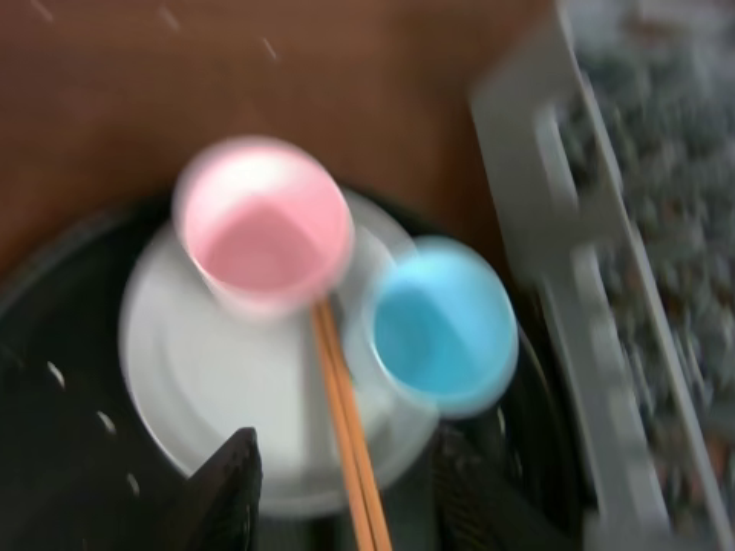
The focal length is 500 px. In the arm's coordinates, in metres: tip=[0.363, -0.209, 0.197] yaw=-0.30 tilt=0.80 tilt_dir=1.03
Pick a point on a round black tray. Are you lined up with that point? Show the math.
Round black tray: at (6, 481)
Going straight down, the gripper lands at: (258, 442)
Offset right in the picture ≈ -0.125 m
Offset up in the picture ≈ -0.021 m
Picture right, in the arm's axes = (cos(yaw), sin(yaw)) = (cos(-0.30), sin(-0.30)) = (0.955, -0.296)
Picture up, in the arm's axes = (-sin(yaw), cos(yaw)) = (0.296, 0.955)
Move = offset right · picture right + offset up · picture up = -0.125 · (0.955, -0.296) + (-0.021) · (0.296, 0.955) = (-0.126, 0.017) m
Target = tip + move = (0.363, -0.209) + (-0.126, 0.017) = (0.237, -0.192) m
Distance to move = √((-0.126)² + 0.017²) = 0.127 m
Lined up (within 0.02 m)? 0.127 ≥ 0.02, so no
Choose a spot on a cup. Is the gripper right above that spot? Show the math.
Cup: at (432, 337)
Going straight down, the gripper lands at: (258, 442)
Offset right in the picture ≈ 0.087 m
Offset up in the picture ≈ 0.057 m
Picture right, in the arm's axes = (cos(yaw), sin(yaw)) = (cos(-0.30), sin(-0.30)) = (0.955, -0.296)
Picture up, in the arm's axes = (-sin(yaw), cos(yaw)) = (0.296, 0.955)
Move = offset right · picture right + offset up · picture up = 0.087 · (0.955, -0.296) + 0.057 · (0.296, 0.955) = (0.100, 0.029) m
Target = tip + move = (0.363, -0.209) + (0.100, 0.029) = (0.463, -0.180) m
Distance to move = √(0.100² + 0.029²) = 0.104 m
Lined up (within 0.02 m)? 0.104 ≥ 0.02, so no
